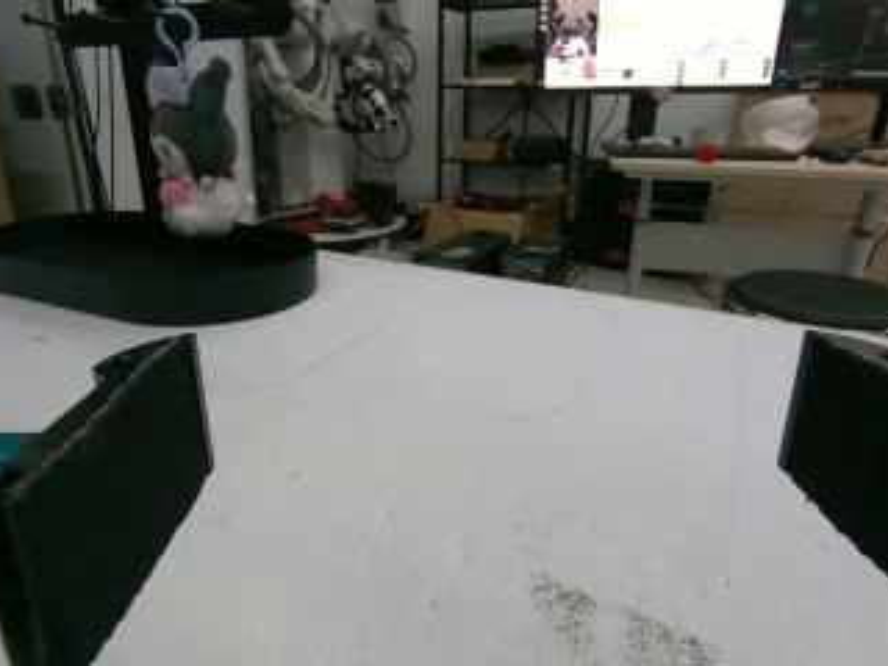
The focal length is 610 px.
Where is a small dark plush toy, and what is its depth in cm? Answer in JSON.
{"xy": [195, 142], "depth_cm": 42.7}
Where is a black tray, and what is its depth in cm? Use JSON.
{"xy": [90, 281], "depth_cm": 37.7}
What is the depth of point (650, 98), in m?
1.674
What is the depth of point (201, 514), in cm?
20.5
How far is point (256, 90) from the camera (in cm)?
278.0
